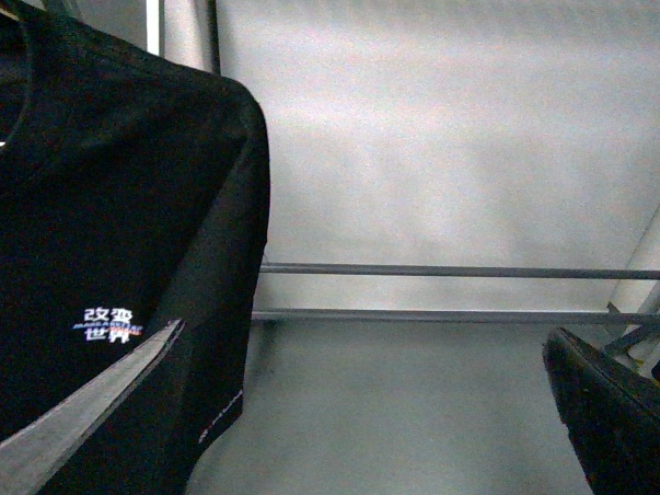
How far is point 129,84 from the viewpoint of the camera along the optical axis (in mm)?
256

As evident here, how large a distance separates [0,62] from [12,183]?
0.069 m

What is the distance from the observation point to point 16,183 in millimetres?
241

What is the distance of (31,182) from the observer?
0.245 metres

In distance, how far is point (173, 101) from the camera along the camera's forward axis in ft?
0.920

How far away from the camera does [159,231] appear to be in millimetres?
328

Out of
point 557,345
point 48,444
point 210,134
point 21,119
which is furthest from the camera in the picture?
point 210,134

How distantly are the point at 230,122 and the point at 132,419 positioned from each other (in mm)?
268

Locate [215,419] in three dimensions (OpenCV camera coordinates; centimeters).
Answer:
(-9.9, 14.9, 37.2)

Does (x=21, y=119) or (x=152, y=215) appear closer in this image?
(x=21, y=119)

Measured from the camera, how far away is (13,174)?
23.5cm

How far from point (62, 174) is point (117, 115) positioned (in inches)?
1.86

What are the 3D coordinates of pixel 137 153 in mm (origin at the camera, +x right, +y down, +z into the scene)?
(-126, -61, 283)

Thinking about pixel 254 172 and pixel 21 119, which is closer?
pixel 21 119

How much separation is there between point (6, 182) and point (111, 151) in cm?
5.8

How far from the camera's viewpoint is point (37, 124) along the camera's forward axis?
0.750 ft

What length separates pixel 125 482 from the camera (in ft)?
0.245
